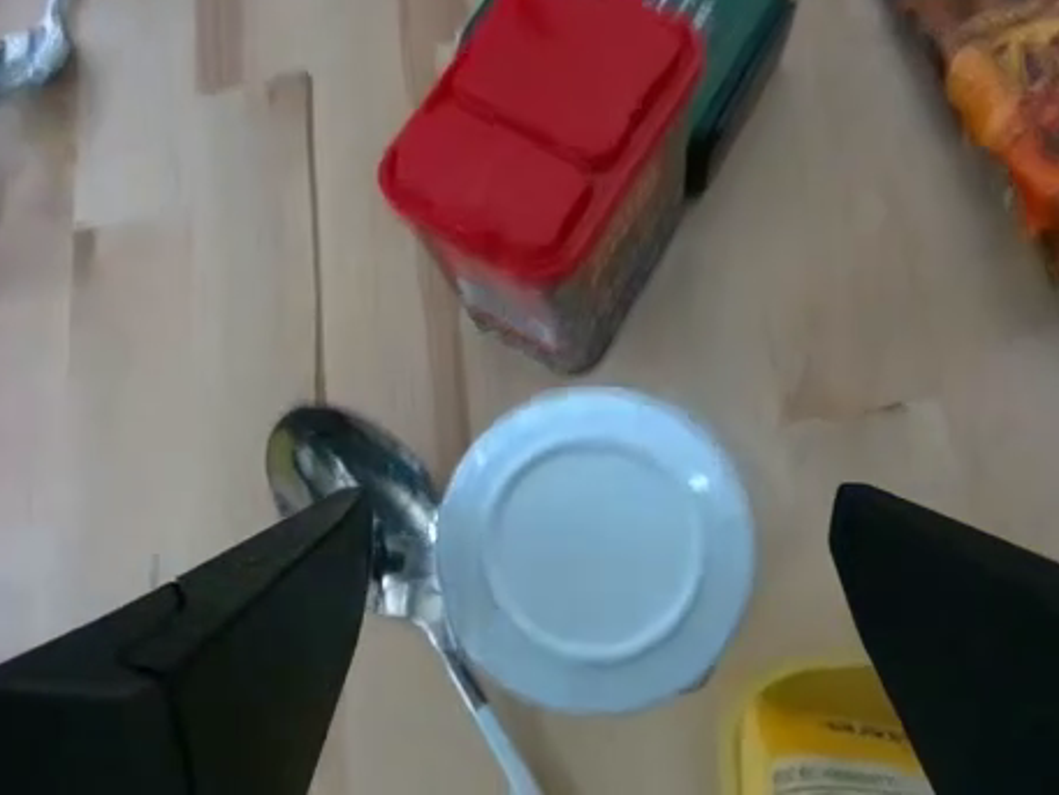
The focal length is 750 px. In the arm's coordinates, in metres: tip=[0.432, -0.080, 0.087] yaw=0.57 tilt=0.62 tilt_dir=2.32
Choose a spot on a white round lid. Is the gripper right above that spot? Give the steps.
White round lid: at (594, 548)
Spot straight below the gripper: (606, 515)
Gap right in the picture ≈ -0.001 m
Gap up in the picture ≈ -0.005 m
Picture right, in the arm's axes = (cos(yaw), sin(yaw)) = (cos(0.57), sin(0.57)) = (0.842, 0.540)
Picture up, in the arm's axes = (-sin(yaw), cos(yaw)) = (-0.540, 0.842)
Move = gap right × picture right + gap up × picture up = -0.001 × (0.842, 0.540) + (-0.005) × (-0.540, 0.842) = (0.002, -0.005) m
Goal = tip + move = (0.432, -0.080) + (0.002, -0.005) = (0.434, -0.085) m
Length of the move = √(0.002² + (-0.005)²) = 0.005 m
Lined up (within 0.02 m)? 0.005 < 0.02, so yes
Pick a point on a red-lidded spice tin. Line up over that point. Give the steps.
Red-lidded spice tin: at (557, 158)
Spot straight below the gripper: (606, 515)
Gap right in the picture ≈ -0.008 m
Gap up in the picture ≈ 0.071 m
Picture right, in the arm's axes = (cos(yaw), sin(yaw)) = (cos(0.57), sin(0.57)) = (0.842, 0.540)
Picture up, in the arm's axes = (-sin(yaw), cos(yaw)) = (-0.540, 0.842)
Move = gap right × picture right + gap up × picture up = -0.008 × (0.842, 0.540) + 0.071 × (-0.540, 0.842) = (-0.045, 0.055) m
Goal = tip + move = (0.432, -0.080) + (-0.045, 0.055) = (0.387, -0.025) m
Length of the move = √((-0.045)² + 0.055²) = 0.071 m
Lined up to begin with (within 0.02 m)? 0.071 ≥ 0.02, so no
